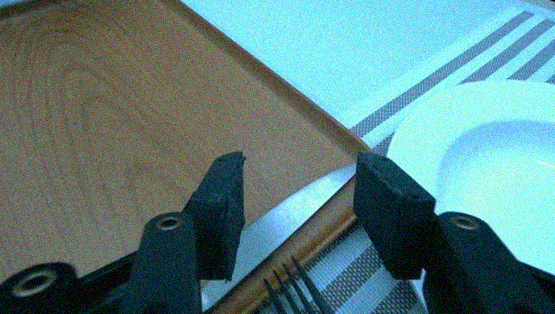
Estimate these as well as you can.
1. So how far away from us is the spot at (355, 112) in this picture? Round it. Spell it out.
twenty-two centimetres
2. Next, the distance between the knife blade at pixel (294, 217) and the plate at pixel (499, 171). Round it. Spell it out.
fourteen centimetres
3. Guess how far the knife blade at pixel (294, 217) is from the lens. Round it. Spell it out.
sixteen centimetres
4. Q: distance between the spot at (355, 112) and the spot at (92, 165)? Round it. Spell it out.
nineteen centimetres
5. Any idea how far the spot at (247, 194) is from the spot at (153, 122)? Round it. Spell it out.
nine centimetres
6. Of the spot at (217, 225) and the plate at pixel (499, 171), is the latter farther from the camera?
yes
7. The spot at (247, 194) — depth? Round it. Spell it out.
seventeen centimetres
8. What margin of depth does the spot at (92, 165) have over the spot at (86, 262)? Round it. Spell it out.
four centimetres
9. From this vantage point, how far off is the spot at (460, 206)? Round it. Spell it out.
seventeen centimetres
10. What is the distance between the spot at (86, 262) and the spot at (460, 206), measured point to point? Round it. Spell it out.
twenty-one centimetres
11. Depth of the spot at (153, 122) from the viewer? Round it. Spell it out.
twenty-one centimetres
